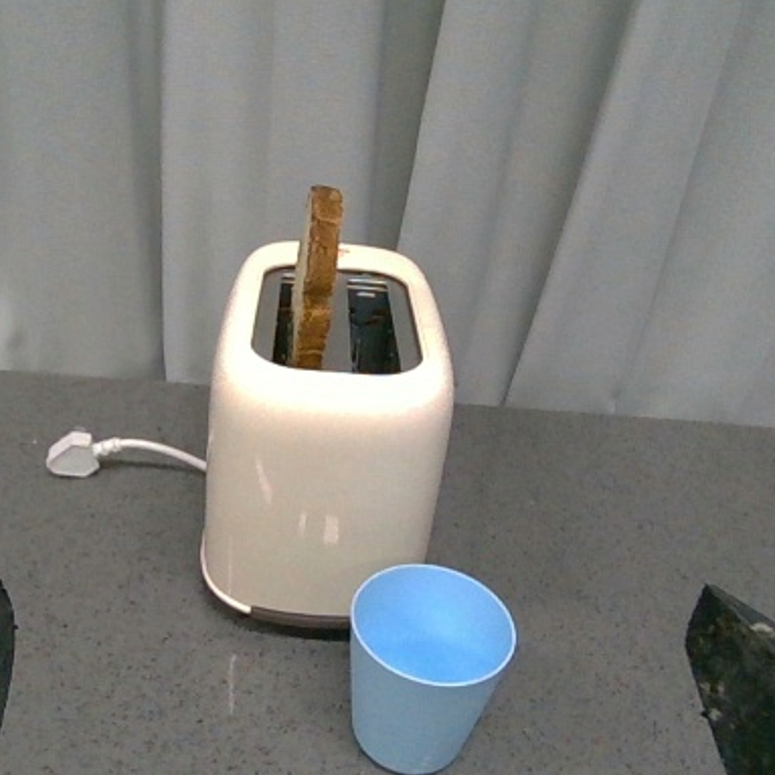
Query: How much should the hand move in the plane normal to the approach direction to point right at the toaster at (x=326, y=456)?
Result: 1.8 cm right, then 13.3 cm down
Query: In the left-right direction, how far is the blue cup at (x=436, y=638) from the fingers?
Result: 7.8 cm right
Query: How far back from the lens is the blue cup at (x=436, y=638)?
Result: 42.7 cm
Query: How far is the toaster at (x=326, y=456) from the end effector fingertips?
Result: 30.6 cm
